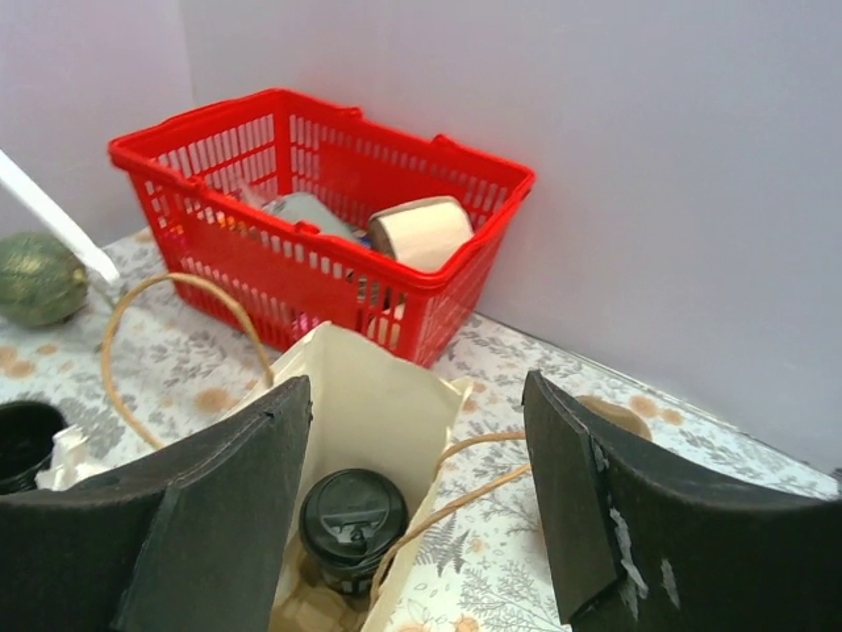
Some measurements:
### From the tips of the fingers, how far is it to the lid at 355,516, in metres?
0.304

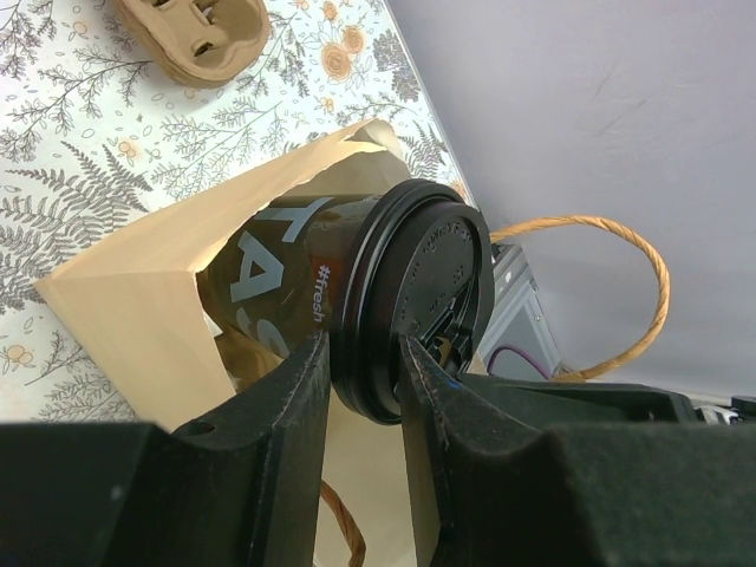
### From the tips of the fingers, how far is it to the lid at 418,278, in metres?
0.027

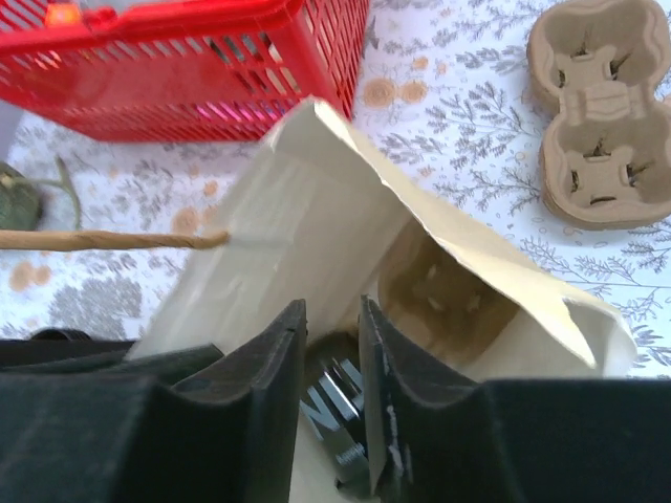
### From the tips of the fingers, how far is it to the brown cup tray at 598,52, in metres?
0.416

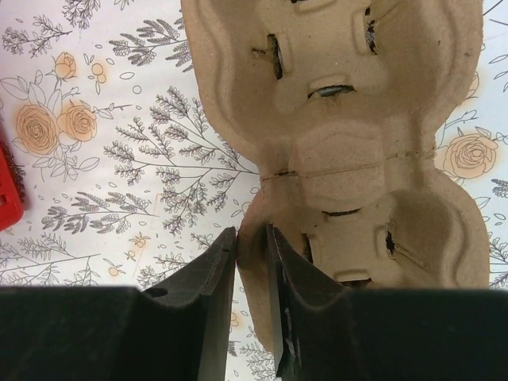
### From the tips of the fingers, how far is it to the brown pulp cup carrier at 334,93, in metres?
0.085

